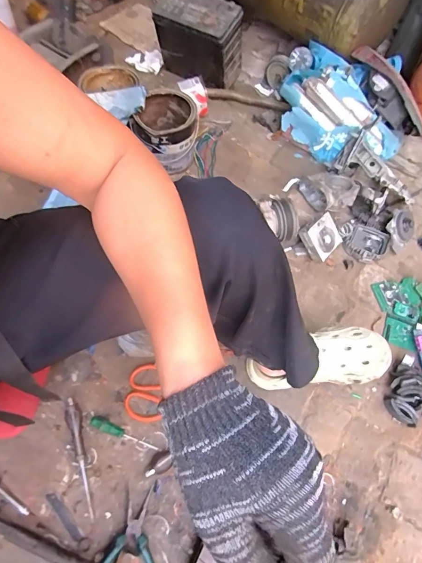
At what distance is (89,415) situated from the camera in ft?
2.332

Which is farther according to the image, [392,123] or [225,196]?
[392,123]

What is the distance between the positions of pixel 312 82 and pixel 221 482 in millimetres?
1024

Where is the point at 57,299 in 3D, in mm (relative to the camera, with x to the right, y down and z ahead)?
(-174, 20, 403)

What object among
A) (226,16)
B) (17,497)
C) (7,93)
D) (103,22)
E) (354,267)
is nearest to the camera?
(7,93)

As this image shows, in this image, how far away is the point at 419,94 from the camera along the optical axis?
0.968 metres

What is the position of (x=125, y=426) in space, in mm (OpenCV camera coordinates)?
(-170, 287, 704)

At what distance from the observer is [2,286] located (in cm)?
40.0

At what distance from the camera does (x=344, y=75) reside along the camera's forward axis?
94.3 centimetres

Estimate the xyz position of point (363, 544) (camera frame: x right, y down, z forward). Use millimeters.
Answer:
(267, 461, 626)

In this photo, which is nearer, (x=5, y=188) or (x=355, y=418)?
(x=355, y=418)

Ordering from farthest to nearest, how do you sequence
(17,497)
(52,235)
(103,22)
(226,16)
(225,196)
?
(103,22) > (226,16) > (17,497) > (52,235) > (225,196)

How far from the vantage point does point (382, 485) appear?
0.672 meters

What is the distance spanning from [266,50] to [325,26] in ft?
1.001

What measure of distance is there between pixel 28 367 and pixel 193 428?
1.131 feet

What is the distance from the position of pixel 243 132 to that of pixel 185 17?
1.120 ft

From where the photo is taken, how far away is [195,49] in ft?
3.708

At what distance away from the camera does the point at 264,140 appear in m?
1.076

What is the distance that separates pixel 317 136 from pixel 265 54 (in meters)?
0.480

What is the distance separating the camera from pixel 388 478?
67.5cm

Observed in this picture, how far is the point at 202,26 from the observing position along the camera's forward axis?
3.133ft

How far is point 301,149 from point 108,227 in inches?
35.06

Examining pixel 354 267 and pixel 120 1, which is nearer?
pixel 354 267
